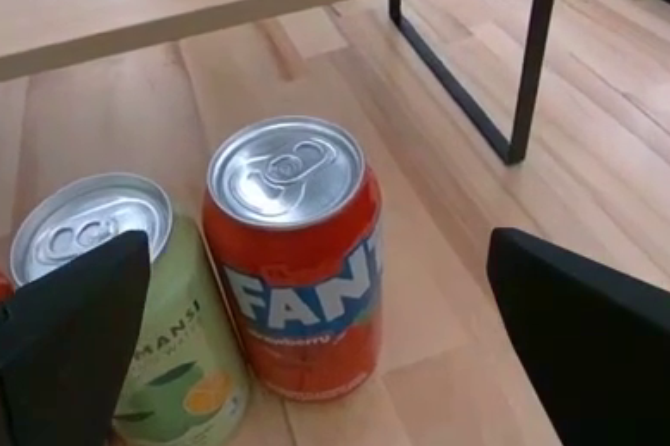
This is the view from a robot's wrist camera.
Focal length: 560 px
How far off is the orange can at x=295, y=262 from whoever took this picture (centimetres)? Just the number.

18.0

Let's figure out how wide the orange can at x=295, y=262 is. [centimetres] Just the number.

5.9

